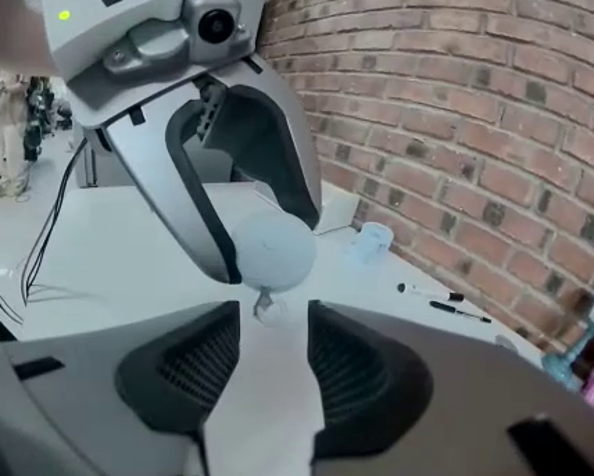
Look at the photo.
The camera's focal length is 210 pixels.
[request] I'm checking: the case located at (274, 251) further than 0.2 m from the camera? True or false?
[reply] False
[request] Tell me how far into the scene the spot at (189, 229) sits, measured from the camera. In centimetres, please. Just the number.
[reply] 10.1
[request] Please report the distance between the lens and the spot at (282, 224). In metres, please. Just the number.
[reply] 0.127
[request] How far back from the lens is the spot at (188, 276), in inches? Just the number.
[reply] 10.1
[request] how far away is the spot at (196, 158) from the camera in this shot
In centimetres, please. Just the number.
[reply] 65.3
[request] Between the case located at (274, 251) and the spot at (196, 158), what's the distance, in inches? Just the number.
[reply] 27.3
